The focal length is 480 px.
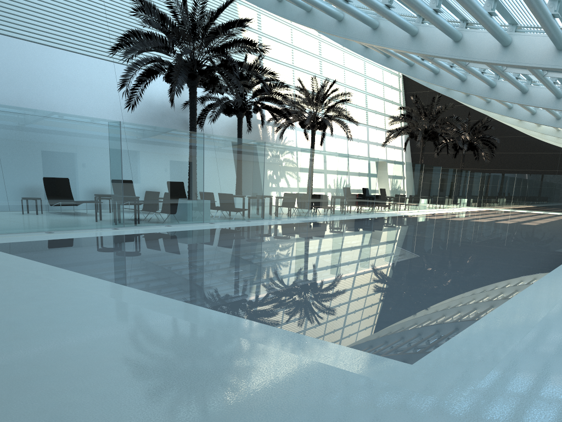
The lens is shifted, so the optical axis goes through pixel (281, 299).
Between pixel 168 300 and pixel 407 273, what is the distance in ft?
14.0

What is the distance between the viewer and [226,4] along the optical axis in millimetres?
14422

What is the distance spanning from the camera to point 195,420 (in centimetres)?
279

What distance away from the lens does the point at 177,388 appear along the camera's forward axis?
320 cm

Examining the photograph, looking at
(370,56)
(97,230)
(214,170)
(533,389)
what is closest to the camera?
(533,389)

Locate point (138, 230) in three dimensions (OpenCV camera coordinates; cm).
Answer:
(-367, -179, 1233)

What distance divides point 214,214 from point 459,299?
10195 millimetres

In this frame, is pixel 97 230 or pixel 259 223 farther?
pixel 259 223

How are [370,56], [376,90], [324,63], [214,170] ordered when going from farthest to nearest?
1. [376,90]
2. [324,63]
3. [370,56]
4. [214,170]

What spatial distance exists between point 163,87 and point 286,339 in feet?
65.5

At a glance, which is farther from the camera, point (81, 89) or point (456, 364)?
point (81, 89)

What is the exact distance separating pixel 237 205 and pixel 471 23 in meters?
8.59

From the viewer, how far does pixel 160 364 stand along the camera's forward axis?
3.60 meters

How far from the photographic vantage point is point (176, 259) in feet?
27.7

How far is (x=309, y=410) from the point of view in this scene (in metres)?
2.97

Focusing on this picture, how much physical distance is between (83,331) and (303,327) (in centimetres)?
206

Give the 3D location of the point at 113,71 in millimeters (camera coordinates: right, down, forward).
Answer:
(-6682, -9146, 19133)

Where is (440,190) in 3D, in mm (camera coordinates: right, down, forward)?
(10090, -6914, 30177)

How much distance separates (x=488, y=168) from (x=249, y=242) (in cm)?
3322

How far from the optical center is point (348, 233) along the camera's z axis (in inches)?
553

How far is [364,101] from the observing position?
35410 mm

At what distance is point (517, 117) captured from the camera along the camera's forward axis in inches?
779

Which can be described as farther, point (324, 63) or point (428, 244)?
point (324, 63)
